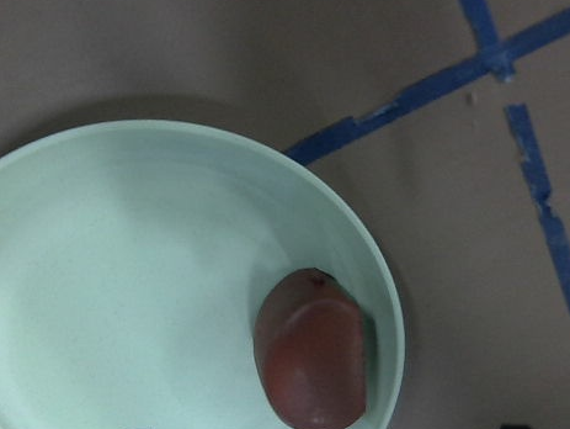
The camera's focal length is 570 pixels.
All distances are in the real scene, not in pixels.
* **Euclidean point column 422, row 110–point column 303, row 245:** 7.4 cm
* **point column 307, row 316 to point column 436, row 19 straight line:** 12.6 cm
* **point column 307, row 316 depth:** 21.1 cm
